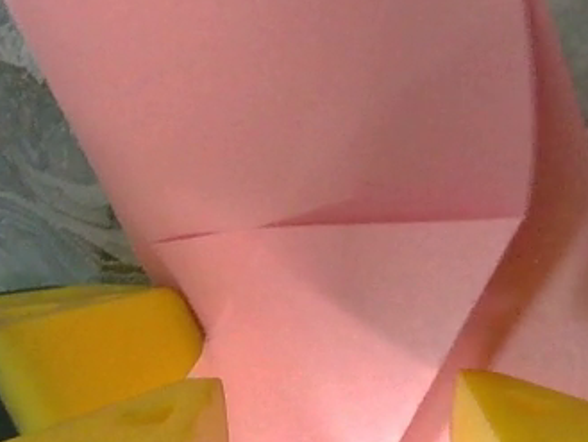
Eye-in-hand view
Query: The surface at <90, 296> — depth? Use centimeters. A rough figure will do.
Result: About 14 centimeters
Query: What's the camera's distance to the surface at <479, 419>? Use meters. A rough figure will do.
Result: About 0.08 meters
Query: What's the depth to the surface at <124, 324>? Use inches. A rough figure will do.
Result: About 5 inches
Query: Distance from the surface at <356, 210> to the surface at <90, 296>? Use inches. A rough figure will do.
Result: About 3 inches
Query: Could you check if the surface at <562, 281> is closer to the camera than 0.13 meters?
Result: Yes
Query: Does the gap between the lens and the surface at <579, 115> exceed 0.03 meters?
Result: Yes
